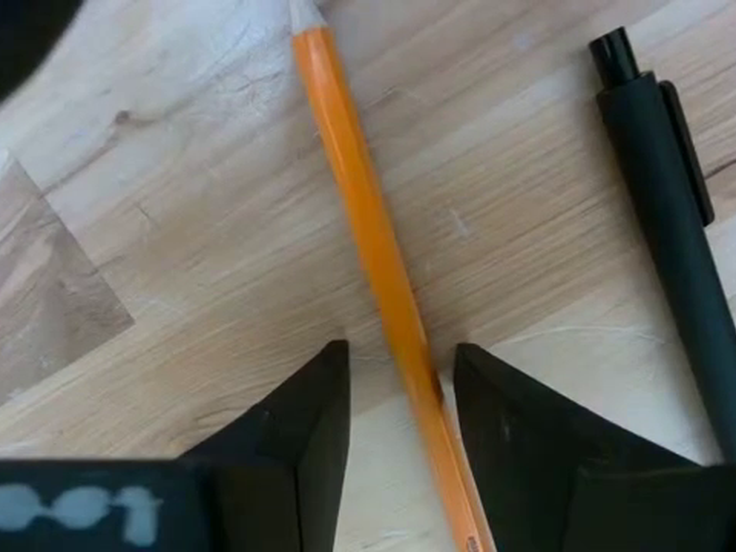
**Horizontally speaking, is the black pen located at 678,262 between the orange pencil located at 381,276 and the left edge of the image?**
no

**Assuming the lens faces north, is the black pen located at 678,262 east or west of the orange pencil located at 381,276?**
east

